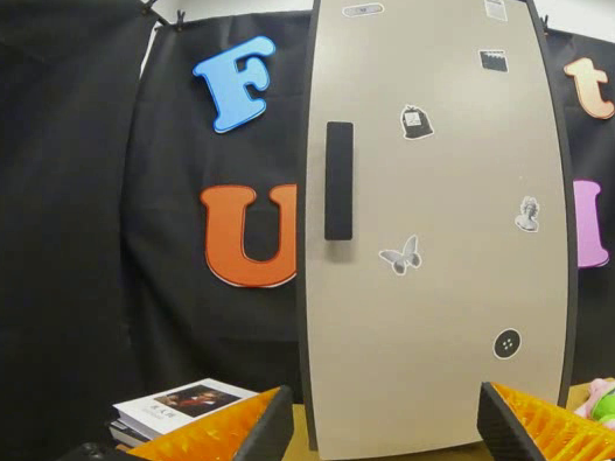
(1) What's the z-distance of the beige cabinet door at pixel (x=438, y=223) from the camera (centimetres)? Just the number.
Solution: 41.8
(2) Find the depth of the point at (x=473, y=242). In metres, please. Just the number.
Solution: 0.416
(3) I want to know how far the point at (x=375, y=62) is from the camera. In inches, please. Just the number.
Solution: 17.1
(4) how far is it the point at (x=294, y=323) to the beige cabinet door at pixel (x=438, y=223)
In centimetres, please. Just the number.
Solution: 59.8
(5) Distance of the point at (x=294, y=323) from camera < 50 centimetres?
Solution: no
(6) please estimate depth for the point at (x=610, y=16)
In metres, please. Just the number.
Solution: 1.111
